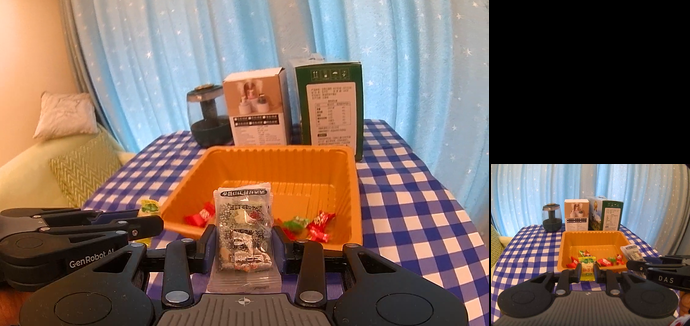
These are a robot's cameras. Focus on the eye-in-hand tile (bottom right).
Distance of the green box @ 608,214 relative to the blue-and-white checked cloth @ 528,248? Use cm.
Best guess: 42.9 cm.

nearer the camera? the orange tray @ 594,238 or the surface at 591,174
The orange tray @ 594,238 is nearer.

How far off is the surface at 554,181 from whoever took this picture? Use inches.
It's about 23.8 in away.

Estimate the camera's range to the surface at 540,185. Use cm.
It's 62.4 cm away.

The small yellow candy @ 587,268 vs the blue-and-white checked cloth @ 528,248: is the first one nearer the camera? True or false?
True.

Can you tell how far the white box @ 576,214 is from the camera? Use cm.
Approximately 49.0 cm.

